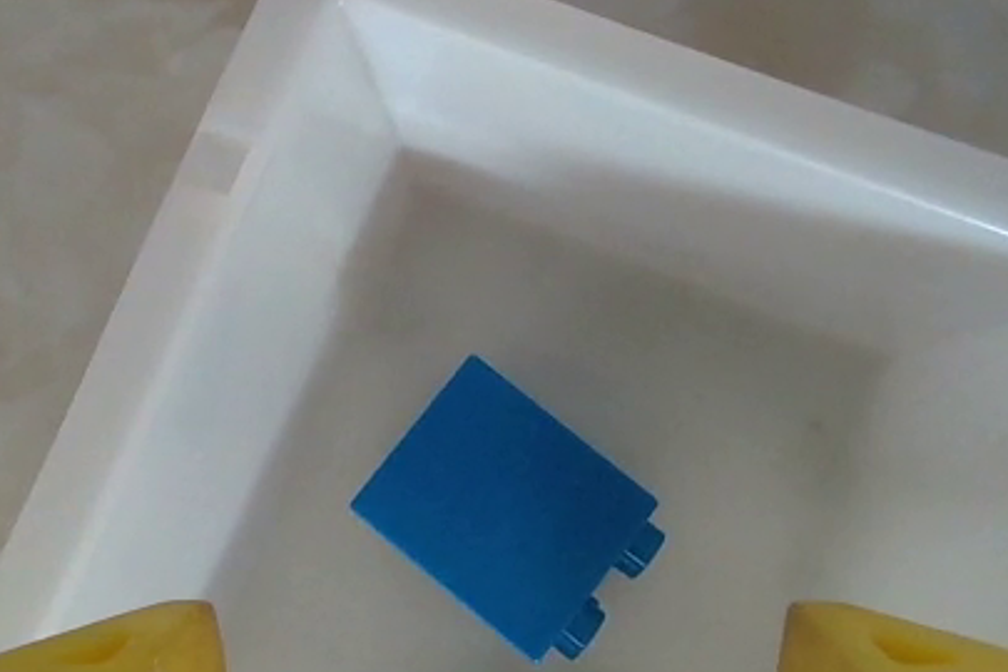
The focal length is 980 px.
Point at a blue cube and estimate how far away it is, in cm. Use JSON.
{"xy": [504, 506], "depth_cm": 15.5}
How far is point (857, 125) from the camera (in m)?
0.119
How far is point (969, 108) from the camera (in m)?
0.200
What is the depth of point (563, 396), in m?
0.189
